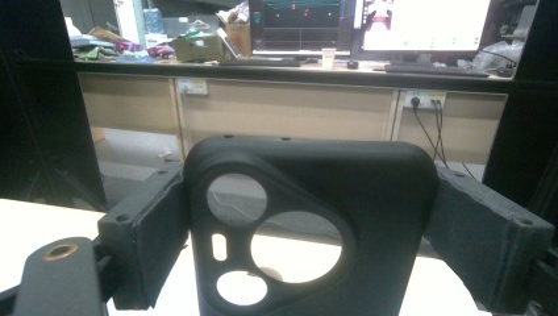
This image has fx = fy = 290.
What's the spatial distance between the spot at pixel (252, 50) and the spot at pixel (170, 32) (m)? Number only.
3.70
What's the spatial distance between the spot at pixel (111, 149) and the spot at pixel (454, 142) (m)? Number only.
2.44
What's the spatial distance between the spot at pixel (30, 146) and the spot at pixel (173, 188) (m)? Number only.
1.59
